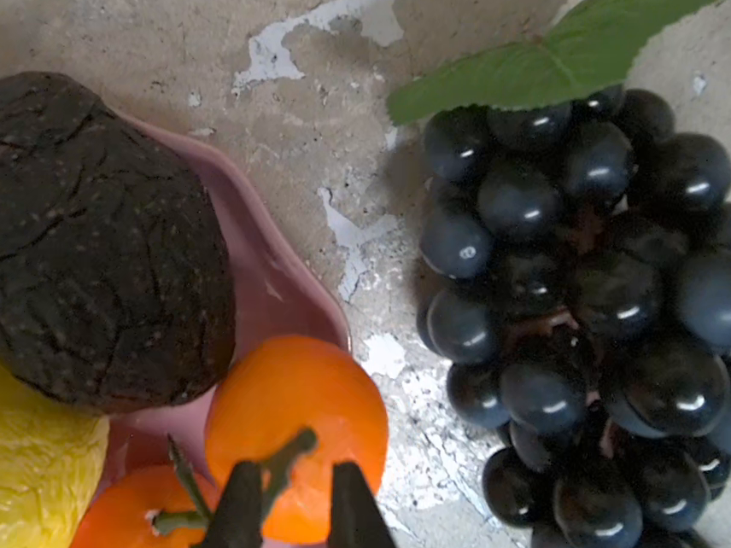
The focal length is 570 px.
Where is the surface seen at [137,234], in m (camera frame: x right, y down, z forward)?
(-0.046, -0.008, 0.110)

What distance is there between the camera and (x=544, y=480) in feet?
0.529

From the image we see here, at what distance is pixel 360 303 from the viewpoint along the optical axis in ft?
0.591

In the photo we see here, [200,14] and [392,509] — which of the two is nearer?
[200,14]

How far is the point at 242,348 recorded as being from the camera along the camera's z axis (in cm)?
17.0

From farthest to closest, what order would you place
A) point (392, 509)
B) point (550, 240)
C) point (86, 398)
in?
point (392, 509) → point (550, 240) → point (86, 398)

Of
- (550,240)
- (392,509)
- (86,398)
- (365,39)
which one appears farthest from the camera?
(392,509)

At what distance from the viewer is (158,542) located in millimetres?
146

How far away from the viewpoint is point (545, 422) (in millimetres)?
142

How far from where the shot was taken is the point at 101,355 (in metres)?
0.113

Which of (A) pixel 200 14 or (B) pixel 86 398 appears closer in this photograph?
(B) pixel 86 398

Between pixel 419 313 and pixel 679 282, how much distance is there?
0.219 ft

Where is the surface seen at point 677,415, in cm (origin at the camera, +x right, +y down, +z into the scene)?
(5.8, 2.3, 12.3)

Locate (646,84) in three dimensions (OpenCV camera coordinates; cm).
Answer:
(8.0, -5.2, 17.1)

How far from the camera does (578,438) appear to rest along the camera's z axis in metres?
0.153

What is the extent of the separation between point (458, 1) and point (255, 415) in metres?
0.119

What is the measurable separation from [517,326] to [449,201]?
33mm

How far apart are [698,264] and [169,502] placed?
0.130m

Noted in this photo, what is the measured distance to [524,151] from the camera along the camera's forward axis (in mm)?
138

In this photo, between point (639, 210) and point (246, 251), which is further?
point (246, 251)

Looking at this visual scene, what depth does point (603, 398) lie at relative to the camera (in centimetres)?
14.4

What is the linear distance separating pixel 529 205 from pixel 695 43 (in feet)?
0.266

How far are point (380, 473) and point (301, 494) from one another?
2.0 centimetres
